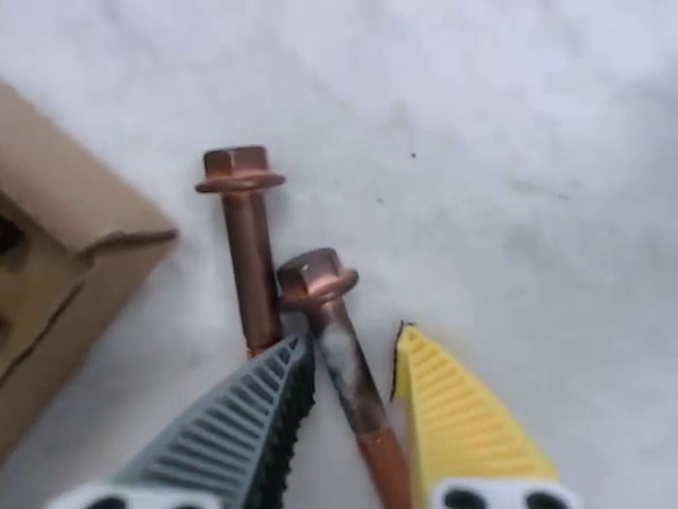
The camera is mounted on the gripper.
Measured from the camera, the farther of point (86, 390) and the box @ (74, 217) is point (86, 390).
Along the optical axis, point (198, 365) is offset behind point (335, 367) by 24mm.
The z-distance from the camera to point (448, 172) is 130mm.
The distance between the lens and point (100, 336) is 137mm.
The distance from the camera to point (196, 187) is 121mm.
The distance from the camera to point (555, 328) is 133mm.
